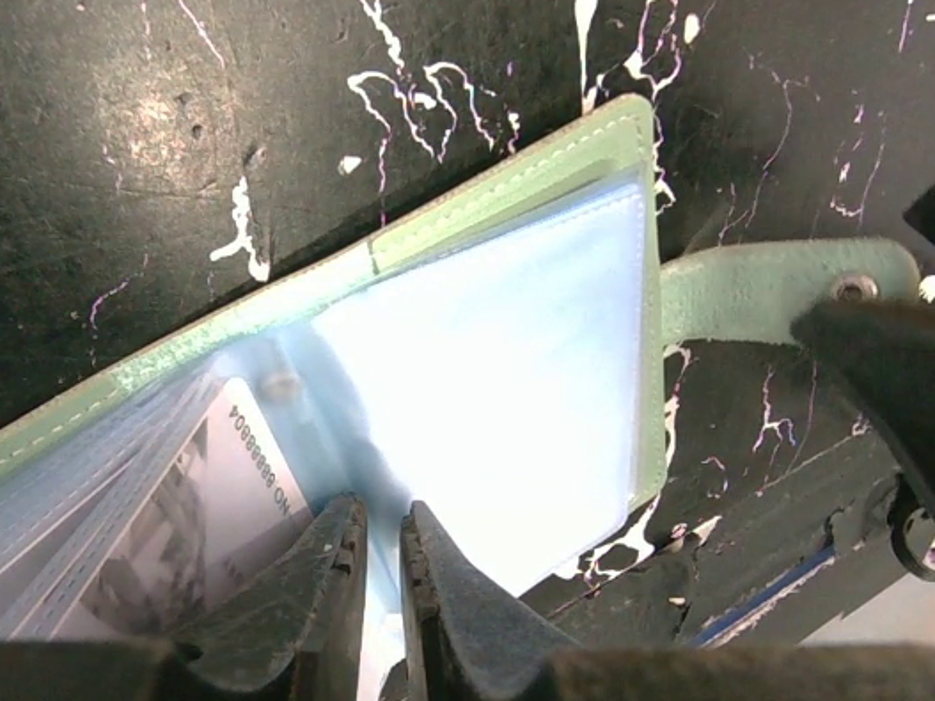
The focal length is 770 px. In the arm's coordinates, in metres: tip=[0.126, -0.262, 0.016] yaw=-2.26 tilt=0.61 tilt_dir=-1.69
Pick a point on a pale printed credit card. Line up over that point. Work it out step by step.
Pale printed credit card: pixel (210, 499)
Where the gripper would land: (376, 508)
Error right in the image ~ -0.035 m
Error up in the image ~ 0.023 m
Image right, in the arm's axes = (cos(yaw), sin(yaw)) = (cos(-2.26), sin(-2.26)) = (-0.636, -0.772)
Image up, in the arm's axes = (-sin(yaw), cos(yaw)) = (0.772, -0.636)
Move = error right * image right + error up * image up = -0.035 * (-0.636, -0.772) + 0.023 * (0.772, -0.636) = (0.040, 0.012) m
Goal = tip + move = (0.126, -0.262) + (0.040, 0.012) = (0.166, -0.250) m
Distance to move = sqrt(0.040**2 + 0.012**2) = 0.042 m
Lined up already (within 0.02 m)? 0.042 >= 0.02, so no
